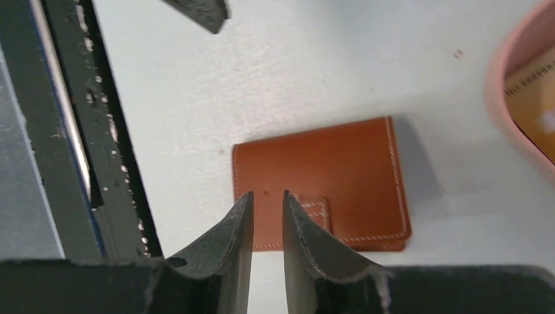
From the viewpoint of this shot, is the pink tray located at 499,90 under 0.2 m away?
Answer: yes
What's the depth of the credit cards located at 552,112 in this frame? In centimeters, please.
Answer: approximately 14.9 cm
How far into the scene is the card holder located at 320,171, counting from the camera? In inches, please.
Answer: approximately 7.3 in
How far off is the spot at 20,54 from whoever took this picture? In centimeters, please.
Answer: approximately 30.3 cm
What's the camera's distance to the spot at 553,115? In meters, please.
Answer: approximately 0.149 m
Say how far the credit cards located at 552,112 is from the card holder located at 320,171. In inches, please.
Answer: approximately 4.4 in
